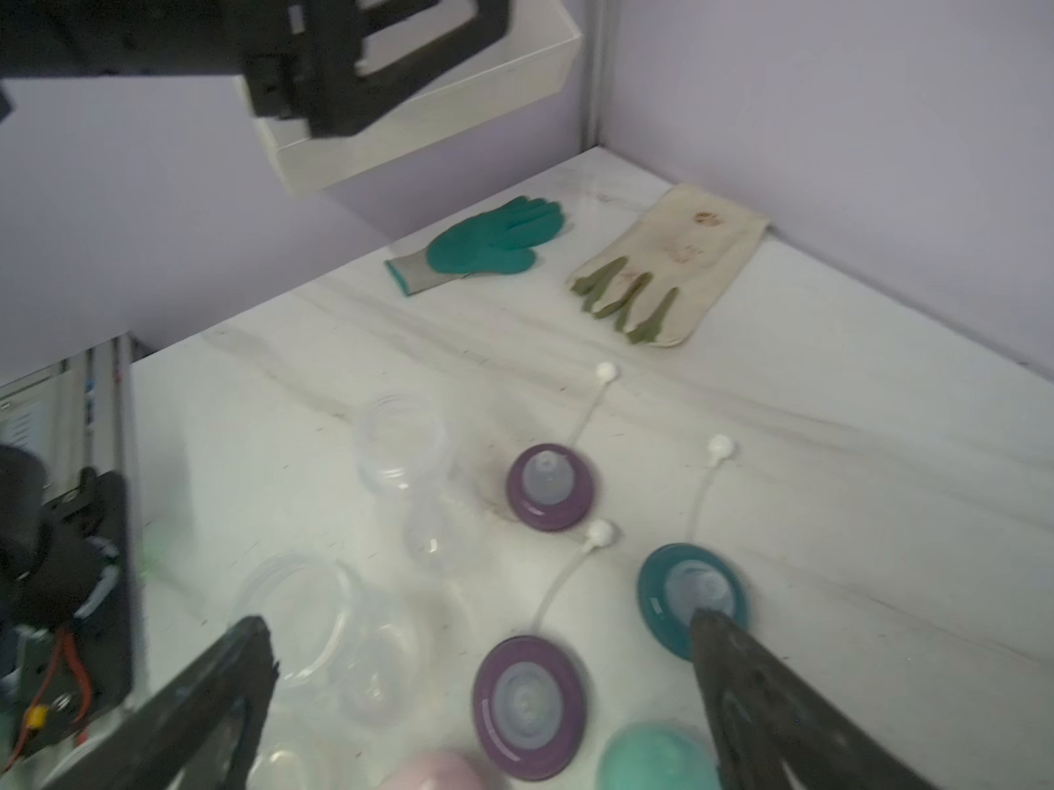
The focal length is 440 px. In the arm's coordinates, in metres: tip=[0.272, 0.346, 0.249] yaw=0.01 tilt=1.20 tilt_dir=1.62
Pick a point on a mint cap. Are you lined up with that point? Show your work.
Mint cap: pixel (653, 758)
Spot straight below the gripper: (514, 747)
Offset right in the picture ≈ 0.072 m
Offset up in the picture ≈ -0.006 m
Picture right, in the arm's axes = (cos(yaw), sin(yaw)) = (cos(0.01), sin(0.01)) = (1.000, 0.010)
Picture up, in the arm's axes = (-sin(yaw), cos(yaw)) = (-0.010, 1.000)
Move = offset right · picture right + offset up · picture up = 0.072 · (1.000, 0.010) + (-0.006) · (-0.010, 1.000) = (0.072, -0.005) m
New position = tip + move = (0.272, 0.346) + (0.072, -0.005) = (0.344, 0.341) m
Length of the move = √(0.072² + (-0.005)²) = 0.072 m
Lined up (within 0.02 m)? 0.072 ≥ 0.02, so no
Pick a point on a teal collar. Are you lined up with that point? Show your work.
Teal collar: pixel (692, 594)
Spot straight below the gripper: (514, 747)
Offset right in the picture ≈ 0.116 m
Offset up in the picture ≈ 0.071 m
Picture right, in the arm's axes = (cos(yaw), sin(yaw)) = (cos(0.01), sin(0.01)) = (1.000, 0.010)
Picture up, in the arm's axes = (-sin(yaw), cos(yaw)) = (-0.010, 1.000)
Move = offset right · picture right + offset up · picture up = 0.116 · (1.000, 0.010) + 0.071 · (-0.010, 1.000) = (0.115, 0.072) m
New position = tip + move = (0.272, 0.346) + (0.115, 0.072) = (0.387, 0.418) m
Length of the move = √(0.115² + 0.072²) = 0.136 m
Lined up (within 0.02 m)? 0.136 ≥ 0.02, so no
